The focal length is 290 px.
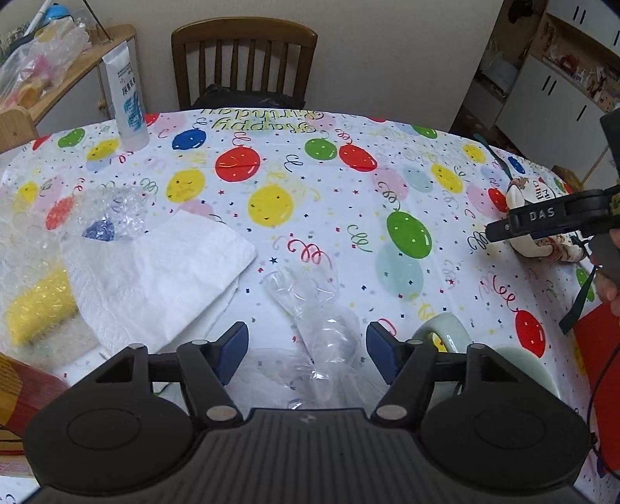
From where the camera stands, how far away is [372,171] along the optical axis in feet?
0.950

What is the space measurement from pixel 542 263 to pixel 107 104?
35.84 inches

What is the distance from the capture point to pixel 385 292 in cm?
21.1

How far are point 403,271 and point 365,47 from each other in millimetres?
944

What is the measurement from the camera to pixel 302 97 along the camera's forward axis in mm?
831

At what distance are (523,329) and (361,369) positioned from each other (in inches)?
6.61

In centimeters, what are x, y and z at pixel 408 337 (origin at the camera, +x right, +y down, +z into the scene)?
(7.1, 5.6, 19.3)

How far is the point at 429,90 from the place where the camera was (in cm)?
96.3

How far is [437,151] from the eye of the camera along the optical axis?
13.50 inches

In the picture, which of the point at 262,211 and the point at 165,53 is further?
the point at 165,53

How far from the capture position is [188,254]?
0.196 m

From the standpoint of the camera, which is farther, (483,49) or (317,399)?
(483,49)

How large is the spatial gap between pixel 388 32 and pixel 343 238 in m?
0.954

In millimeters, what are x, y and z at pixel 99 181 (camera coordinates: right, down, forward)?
(-213, -79, 233)

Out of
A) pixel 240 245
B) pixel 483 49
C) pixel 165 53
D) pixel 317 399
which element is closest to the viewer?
pixel 317 399

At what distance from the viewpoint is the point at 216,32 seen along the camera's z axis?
0.646 metres

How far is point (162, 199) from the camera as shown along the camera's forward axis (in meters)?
0.231

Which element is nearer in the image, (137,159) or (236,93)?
(137,159)

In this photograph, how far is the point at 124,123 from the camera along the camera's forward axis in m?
0.229

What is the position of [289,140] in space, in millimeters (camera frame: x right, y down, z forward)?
(-20, -127, 296)

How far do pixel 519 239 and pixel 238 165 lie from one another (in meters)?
0.297

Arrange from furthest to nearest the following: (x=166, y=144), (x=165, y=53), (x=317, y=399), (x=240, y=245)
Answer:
(x=165, y=53) → (x=166, y=144) → (x=240, y=245) → (x=317, y=399)

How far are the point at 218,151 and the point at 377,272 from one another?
0.197m
